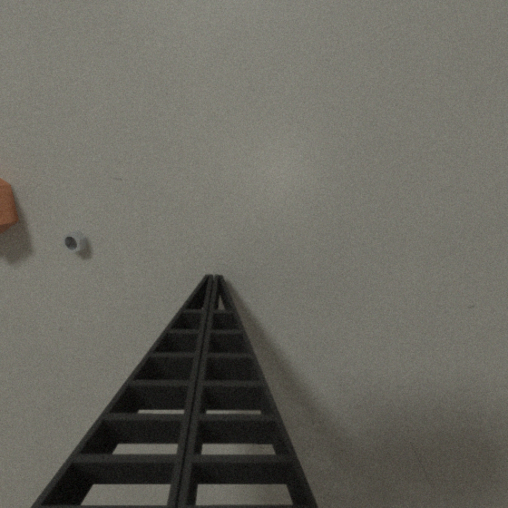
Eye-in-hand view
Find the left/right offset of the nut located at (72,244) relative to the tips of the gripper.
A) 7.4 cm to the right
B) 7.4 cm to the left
B

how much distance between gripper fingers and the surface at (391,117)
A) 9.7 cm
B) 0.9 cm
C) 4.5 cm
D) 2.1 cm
A

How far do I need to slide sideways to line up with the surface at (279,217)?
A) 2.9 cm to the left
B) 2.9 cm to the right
B

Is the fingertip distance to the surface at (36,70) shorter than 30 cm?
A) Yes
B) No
A

